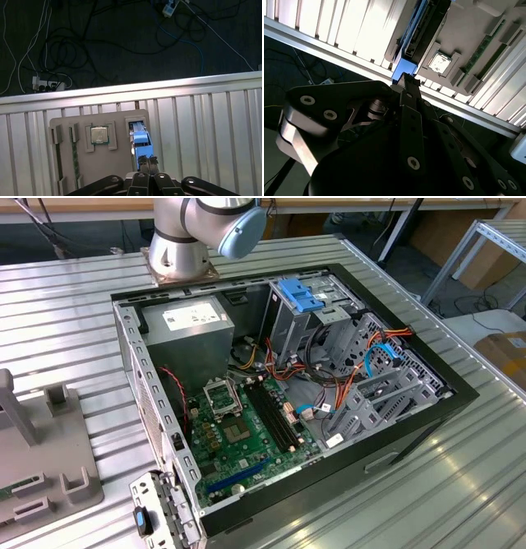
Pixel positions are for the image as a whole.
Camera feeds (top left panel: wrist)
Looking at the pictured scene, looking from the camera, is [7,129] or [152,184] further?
[7,129]

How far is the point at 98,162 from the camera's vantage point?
1.106ft

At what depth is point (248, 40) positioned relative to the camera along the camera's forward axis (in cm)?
119.2

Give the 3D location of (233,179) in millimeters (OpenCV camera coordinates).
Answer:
(223, 173, 349)

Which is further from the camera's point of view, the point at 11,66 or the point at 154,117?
the point at 11,66

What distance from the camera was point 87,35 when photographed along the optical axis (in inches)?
45.55

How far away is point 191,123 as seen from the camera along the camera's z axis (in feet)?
1.143

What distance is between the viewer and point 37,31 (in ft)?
3.803

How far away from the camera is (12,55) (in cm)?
116.5

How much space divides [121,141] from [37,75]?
3.556 ft

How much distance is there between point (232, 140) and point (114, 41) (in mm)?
1016

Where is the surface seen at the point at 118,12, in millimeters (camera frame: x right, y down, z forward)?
(-86, -634, 1156)

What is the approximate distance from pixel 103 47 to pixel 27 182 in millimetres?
987

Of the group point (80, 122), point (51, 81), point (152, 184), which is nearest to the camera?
point (152, 184)

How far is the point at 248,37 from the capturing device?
3.911ft

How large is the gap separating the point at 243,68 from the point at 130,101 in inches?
47.76

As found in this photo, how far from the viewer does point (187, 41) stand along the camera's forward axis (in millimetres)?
1176
